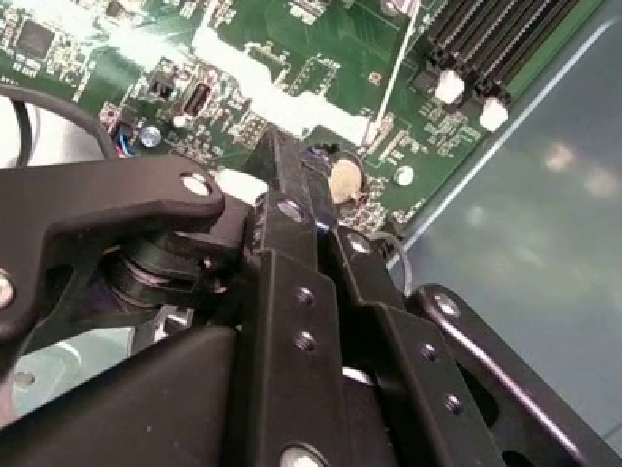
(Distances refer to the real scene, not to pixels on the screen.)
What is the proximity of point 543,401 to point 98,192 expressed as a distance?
0.265 ft

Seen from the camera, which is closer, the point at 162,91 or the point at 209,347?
the point at 209,347

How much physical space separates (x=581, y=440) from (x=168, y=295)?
7.1 cm

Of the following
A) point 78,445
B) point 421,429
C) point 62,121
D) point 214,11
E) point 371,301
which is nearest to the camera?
point 78,445

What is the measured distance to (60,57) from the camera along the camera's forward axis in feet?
0.69

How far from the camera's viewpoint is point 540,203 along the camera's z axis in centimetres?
21.4

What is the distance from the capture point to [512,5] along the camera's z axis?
22.0 centimetres

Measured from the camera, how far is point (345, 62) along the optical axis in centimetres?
22.6

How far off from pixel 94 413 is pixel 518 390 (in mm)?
74

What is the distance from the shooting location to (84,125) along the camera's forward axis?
214 millimetres

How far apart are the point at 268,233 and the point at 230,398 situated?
0.04m

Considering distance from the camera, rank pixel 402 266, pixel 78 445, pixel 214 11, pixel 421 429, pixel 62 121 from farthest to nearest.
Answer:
1. pixel 402 266
2. pixel 62 121
3. pixel 214 11
4. pixel 421 429
5. pixel 78 445

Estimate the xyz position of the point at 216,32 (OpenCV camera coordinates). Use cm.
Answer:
(-3.3, -7.0, 21.3)

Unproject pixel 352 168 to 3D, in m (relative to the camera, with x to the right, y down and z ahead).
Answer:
(0.015, -0.025, 0.245)

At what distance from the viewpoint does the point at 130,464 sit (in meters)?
0.06

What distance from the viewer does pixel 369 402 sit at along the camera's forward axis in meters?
0.09

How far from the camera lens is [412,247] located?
0.866 ft

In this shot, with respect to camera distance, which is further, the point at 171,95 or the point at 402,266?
the point at 402,266

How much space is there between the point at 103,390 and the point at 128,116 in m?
0.18

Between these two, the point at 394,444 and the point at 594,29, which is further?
the point at 594,29

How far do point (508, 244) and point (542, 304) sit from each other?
2.9 cm

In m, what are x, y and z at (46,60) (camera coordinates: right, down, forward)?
(-0.094, -0.061, 0.211)

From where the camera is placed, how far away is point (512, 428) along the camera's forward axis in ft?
0.35
